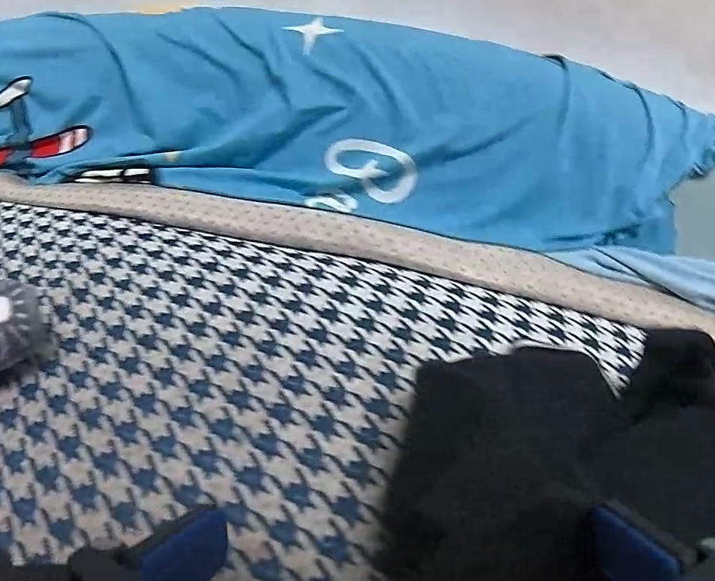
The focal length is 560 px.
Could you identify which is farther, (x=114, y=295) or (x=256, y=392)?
(x=114, y=295)

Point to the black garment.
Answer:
(585, 463)

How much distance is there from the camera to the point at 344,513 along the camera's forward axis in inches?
9.75

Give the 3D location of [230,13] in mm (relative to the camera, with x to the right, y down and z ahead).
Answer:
(-118, -254, 458)

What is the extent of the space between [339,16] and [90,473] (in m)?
0.443

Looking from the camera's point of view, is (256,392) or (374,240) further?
(374,240)

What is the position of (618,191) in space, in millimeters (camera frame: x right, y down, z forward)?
(201, -83, 403)

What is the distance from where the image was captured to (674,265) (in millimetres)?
400

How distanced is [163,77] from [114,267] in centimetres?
18.8

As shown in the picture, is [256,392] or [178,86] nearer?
[256,392]

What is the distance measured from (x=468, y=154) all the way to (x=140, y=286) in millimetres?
266

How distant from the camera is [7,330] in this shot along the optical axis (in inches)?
10.22

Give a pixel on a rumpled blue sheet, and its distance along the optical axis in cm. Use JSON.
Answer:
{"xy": [322, 108], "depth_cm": 44.2}

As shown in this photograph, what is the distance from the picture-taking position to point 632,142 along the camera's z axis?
397 millimetres

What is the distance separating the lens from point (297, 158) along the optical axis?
462mm

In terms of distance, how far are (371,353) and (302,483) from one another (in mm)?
102

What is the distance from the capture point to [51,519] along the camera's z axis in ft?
0.731

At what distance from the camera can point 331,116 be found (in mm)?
446

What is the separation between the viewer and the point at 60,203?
18.49 inches
